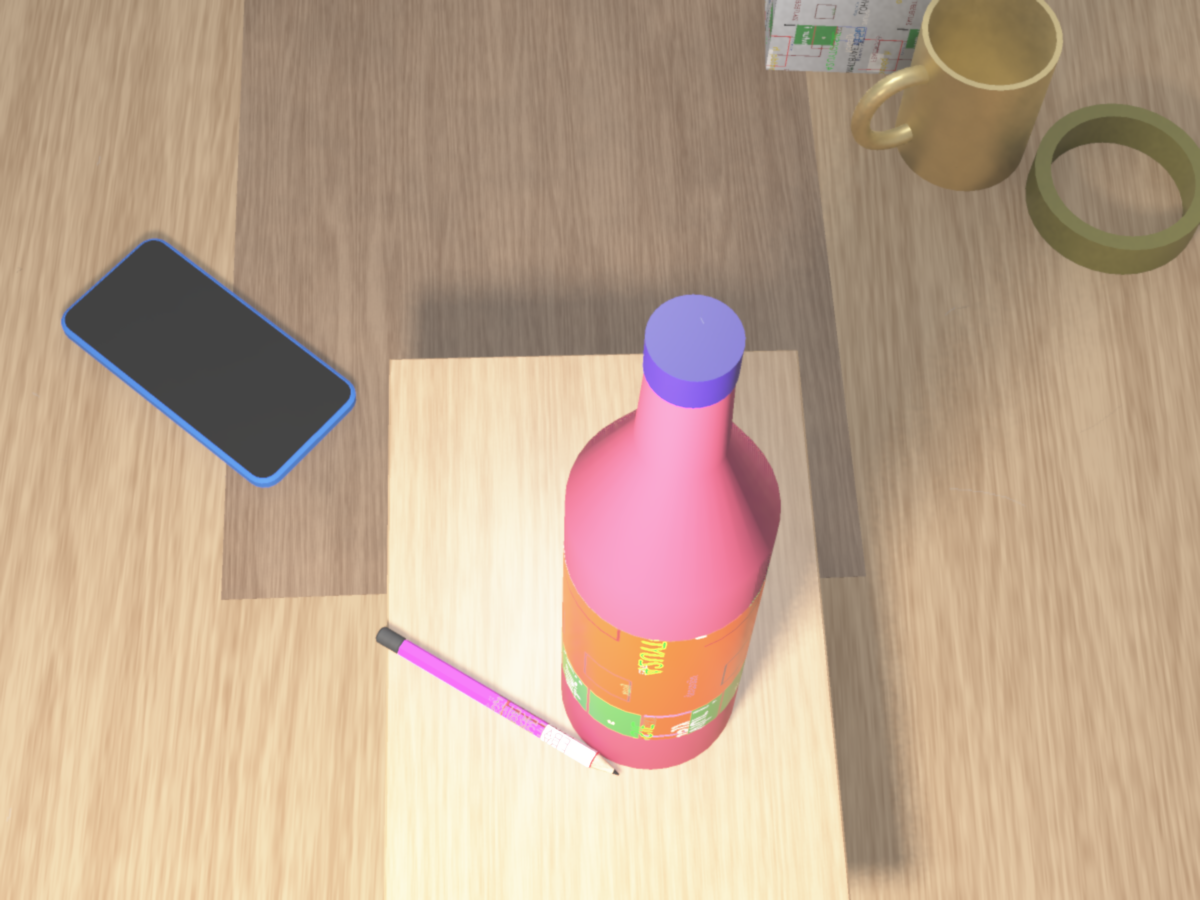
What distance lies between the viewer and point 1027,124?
3.356 feet

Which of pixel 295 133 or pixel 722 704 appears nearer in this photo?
pixel 722 704

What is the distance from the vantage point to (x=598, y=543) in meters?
0.67

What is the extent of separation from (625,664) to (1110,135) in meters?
0.49

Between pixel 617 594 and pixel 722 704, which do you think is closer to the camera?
pixel 617 594

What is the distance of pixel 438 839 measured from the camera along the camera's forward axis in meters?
0.83

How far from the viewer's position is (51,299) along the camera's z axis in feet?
3.33

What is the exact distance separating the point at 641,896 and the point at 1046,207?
43.4cm

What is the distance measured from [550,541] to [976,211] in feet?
1.07

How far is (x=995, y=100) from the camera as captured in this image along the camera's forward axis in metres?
0.99

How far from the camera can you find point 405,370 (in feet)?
3.04

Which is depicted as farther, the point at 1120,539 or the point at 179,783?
the point at 1120,539

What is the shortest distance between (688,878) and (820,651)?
117mm

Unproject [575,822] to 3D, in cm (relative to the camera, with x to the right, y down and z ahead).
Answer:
(-1.0, 15.6, 83.1)

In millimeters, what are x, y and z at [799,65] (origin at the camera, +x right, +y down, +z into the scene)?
(110, -212, 1089)

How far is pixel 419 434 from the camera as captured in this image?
91.2 cm

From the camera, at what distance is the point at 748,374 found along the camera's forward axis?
0.93 meters
